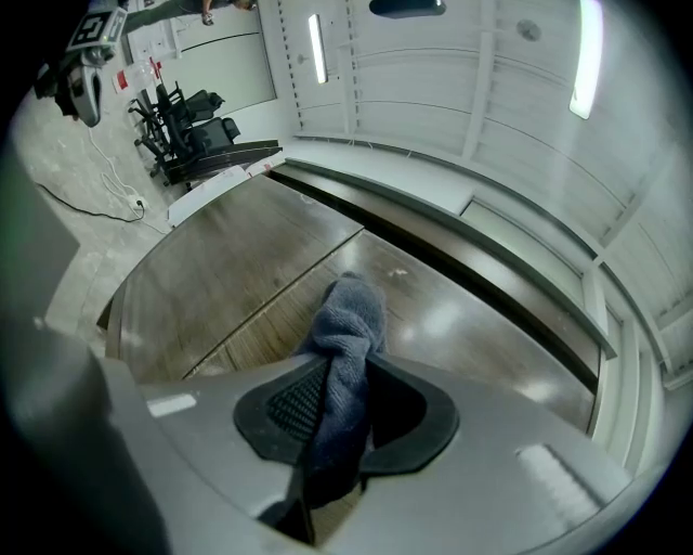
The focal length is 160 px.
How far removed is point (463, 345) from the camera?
0.376 ft

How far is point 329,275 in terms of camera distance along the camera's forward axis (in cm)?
16.7

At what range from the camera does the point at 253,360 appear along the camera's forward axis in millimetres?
122

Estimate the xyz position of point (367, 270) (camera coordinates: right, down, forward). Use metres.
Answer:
(0.017, -0.004, 0.167)

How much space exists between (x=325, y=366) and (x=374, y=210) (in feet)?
0.657

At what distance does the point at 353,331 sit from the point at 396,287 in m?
0.068

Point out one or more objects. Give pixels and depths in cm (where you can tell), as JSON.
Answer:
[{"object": "white floor cable", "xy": [112, 191]}, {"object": "grey-blue terry cloth", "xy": [349, 320], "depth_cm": 10.8}, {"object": "locker door", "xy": [467, 313], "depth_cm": 12.9}]

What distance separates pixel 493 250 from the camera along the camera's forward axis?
0.163 meters

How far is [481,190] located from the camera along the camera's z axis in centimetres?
130.1

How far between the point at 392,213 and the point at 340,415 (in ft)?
0.739

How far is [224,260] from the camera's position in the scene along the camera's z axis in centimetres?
19.6

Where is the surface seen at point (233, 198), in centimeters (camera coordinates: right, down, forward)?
(-26.5, -17.0, 30.2)

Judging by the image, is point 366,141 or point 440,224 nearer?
point 440,224

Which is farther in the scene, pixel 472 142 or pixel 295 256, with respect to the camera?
pixel 472 142

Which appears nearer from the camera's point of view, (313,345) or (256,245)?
(313,345)

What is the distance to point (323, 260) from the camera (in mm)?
181

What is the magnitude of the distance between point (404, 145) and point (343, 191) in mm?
2158

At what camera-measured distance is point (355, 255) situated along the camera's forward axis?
18.0 centimetres
